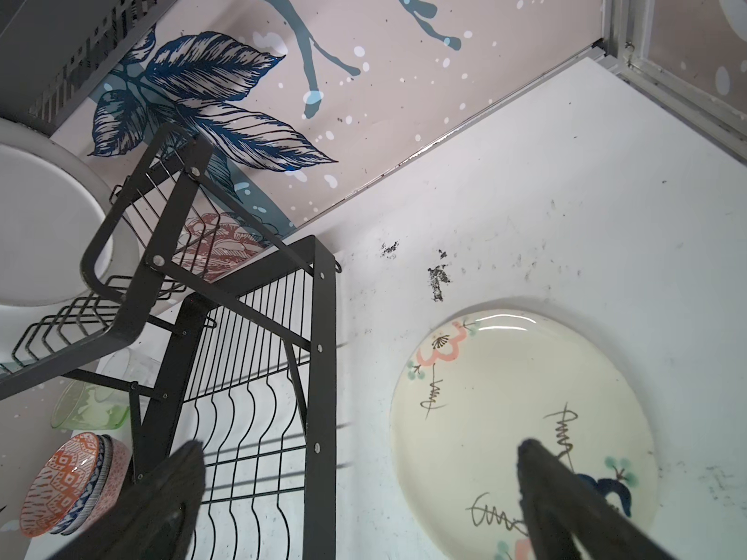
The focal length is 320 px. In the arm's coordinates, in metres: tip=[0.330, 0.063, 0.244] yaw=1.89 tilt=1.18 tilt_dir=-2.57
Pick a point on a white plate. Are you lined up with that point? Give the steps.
White plate: at (504, 378)
Where the gripper would land, going straight down: (505, 497)
Gap right in the image ≈ 0.023 m
Gap up in the image ≈ 0.085 m
Image right, in the arm's axes = (cos(yaw), sin(yaw)) = (cos(1.89), sin(1.89)) = (-0.314, 0.949)
Image up, in the arm's axes = (-sin(yaw), cos(yaw)) = (-0.949, -0.314)
Move = gap right × image right + gap up × image up = 0.023 × (-0.314, 0.949) + 0.085 × (-0.949, -0.314) = (-0.088, -0.005) m
Target = tip + move = (0.330, 0.063) + (-0.088, -0.005) = (0.242, 0.058) m
Length of the move = √((-0.088)² + (-0.005)²) = 0.088 m
Lined up (within 0.02 m)? 0.088 ≥ 0.02, so no
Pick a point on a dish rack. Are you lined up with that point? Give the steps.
Dish rack: at (243, 391)
Where the gripper would land, going straight down: (505, 497)
Gap right in the image ≈ -0.315 m
Gap up in the image ≈ 0.129 m
Image right, in the arm's axes = (cos(yaw), sin(yaw)) = (cos(1.89), sin(1.89)) = (-0.314, 0.949)
Image up, in the arm's axes = (-sin(yaw), cos(yaw)) = (-0.949, -0.314)
Move = gap right × image right + gap up × image up = -0.315 × (-0.314, 0.949) + 0.129 × (-0.949, -0.314) = (-0.024, -0.339) m
Target = tip + move = (0.330, 0.063) + (-0.024, -0.339) = (0.306, -0.276) m
Length of the move = √((-0.024)² + (-0.339)²) = 0.340 m
Lined up (within 0.02 m)? 0.340 ≥ 0.02, so no
